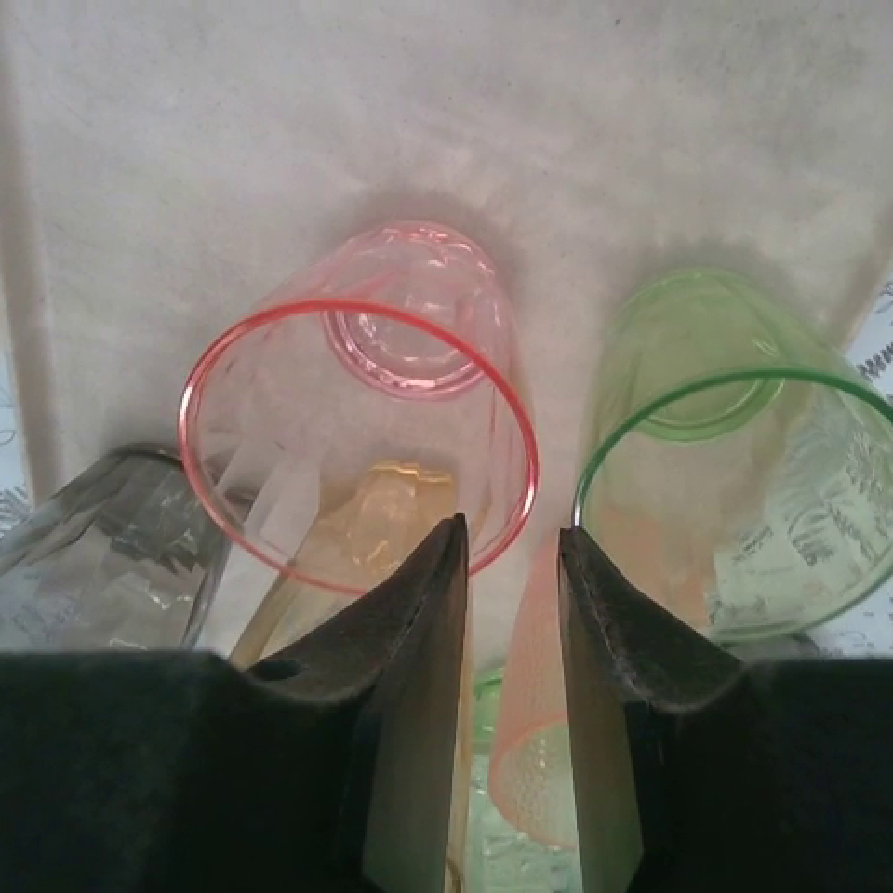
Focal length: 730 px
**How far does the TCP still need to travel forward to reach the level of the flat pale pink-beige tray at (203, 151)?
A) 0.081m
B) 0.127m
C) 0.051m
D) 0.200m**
B

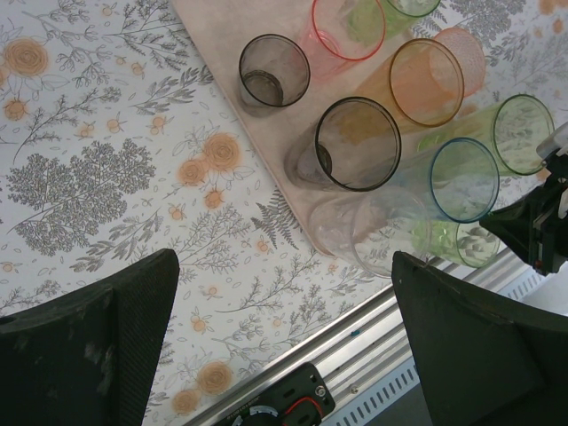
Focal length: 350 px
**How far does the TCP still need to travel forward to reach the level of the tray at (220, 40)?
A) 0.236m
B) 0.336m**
B

